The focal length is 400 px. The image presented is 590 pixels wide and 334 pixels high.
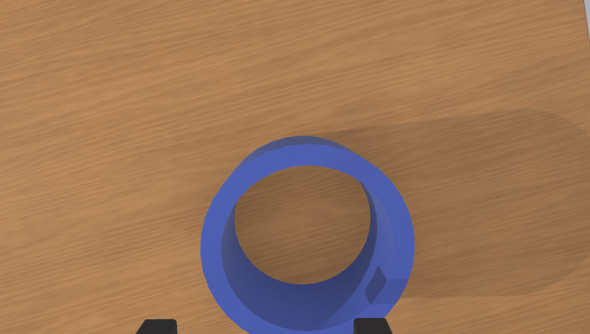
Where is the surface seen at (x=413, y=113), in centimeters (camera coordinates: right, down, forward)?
(6.4, -2.9, 21.4)

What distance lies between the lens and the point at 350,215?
0.222 m

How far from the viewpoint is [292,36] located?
0.678 feet

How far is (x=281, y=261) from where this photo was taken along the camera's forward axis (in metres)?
0.225

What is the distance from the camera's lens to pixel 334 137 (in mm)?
215

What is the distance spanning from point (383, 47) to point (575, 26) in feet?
0.331

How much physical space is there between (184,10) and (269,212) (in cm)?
11.5

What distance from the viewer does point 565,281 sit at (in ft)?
0.760

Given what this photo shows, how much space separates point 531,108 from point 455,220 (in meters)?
0.072

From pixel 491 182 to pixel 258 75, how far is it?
14.1cm

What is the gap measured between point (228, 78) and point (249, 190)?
6.1 cm

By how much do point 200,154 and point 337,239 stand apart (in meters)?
0.090

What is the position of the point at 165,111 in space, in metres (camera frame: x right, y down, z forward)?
(-0.069, -0.029, 0.210)

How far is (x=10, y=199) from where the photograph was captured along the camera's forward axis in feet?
0.705

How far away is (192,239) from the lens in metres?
0.221

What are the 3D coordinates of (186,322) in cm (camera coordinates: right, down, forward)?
(-6.3, 9.0, 22.8)

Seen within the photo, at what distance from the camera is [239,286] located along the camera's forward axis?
186mm

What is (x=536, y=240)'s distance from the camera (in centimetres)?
22.7
